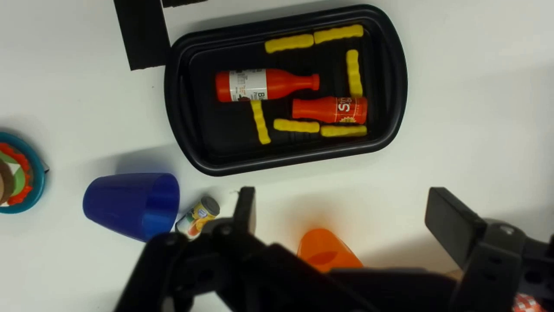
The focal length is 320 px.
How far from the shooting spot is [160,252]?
0.10 metres

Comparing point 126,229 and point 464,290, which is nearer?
point 464,290

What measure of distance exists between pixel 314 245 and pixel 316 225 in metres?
0.05

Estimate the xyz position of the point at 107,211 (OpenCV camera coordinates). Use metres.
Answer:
(-0.177, 0.056, 0.328)

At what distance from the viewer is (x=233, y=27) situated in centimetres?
33.0

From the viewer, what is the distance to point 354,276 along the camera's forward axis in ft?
0.31

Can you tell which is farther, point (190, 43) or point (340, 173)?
point (340, 173)

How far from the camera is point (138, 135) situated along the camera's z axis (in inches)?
14.65

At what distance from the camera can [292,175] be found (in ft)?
1.26

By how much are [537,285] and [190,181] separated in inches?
13.29

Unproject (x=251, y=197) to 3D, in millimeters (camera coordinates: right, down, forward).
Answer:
(-12, 18, 143)

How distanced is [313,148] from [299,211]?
0.09m

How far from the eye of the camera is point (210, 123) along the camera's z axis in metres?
0.37

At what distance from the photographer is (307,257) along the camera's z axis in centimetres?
33.4

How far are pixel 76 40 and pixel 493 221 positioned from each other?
539mm

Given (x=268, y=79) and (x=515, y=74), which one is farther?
(x=515, y=74)

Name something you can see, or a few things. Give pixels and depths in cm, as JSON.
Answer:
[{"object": "black tray", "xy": [217, 126], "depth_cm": 36.8}, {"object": "small can", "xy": [194, 218], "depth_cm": 36.7}]

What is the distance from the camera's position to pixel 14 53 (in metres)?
0.35
